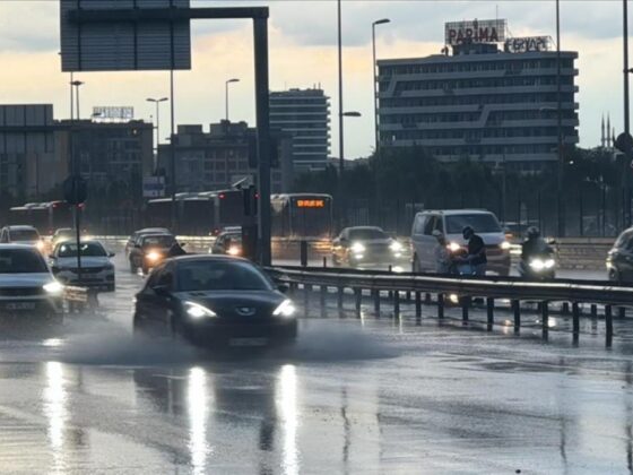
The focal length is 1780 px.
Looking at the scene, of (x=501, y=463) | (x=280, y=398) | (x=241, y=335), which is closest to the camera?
(x=501, y=463)

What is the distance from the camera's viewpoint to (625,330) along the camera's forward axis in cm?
3013

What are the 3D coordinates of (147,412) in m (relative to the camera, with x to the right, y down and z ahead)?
(-1.65, 1.70, 17.35)

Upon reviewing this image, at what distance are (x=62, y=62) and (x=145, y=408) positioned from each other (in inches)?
982

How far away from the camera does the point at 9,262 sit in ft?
114

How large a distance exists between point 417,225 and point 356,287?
33.3 feet

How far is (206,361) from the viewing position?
2396cm

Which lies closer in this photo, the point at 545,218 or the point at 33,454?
the point at 33,454

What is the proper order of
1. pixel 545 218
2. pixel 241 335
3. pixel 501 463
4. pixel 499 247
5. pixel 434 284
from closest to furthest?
1. pixel 501 463
2. pixel 241 335
3. pixel 434 284
4. pixel 499 247
5. pixel 545 218

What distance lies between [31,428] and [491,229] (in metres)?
32.0

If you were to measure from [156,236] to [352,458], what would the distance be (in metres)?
53.7

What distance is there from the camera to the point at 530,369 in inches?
873

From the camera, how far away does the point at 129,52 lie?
41887 mm

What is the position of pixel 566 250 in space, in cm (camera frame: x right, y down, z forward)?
(845, 44, 6023)

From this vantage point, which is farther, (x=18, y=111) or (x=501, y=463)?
(x=18, y=111)

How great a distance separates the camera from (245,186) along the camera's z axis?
45.0 m

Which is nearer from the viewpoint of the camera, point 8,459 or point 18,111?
point 8,459

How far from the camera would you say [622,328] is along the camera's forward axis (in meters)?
30.8

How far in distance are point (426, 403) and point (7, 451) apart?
200 inches

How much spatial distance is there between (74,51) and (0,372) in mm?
20335

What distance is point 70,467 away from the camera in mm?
13422

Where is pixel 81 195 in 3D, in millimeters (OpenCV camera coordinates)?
(-5579, -1008, 42382)

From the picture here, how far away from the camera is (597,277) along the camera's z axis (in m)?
50.3
